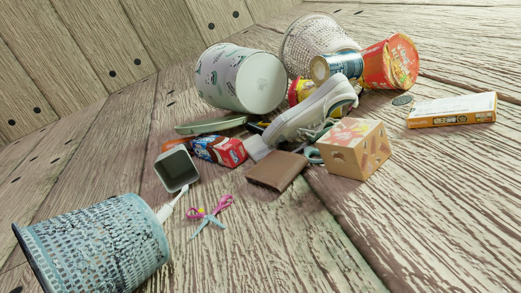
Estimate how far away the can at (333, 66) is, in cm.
90.2
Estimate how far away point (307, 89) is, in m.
0.90
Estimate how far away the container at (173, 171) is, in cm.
96.8
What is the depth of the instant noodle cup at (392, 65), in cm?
94.0
